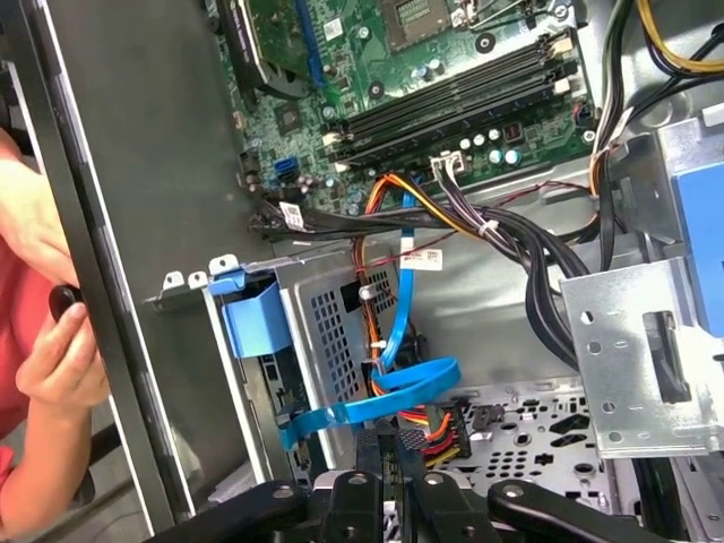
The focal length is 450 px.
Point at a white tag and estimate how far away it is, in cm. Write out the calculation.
Location: (292, 214)
Edges: (287, 202), (299, 230)
Span in the image = sqrt((299 - 287)^2 + (230 - 202)^2) = 30 px
True span: about 1.9 cm
Distance from the camera = focal length * true span / span in the image = 450 * 1.9 / 30 = 28.5 cm
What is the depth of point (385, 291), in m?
0.29
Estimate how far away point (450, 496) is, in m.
0.11
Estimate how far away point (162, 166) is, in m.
0.28
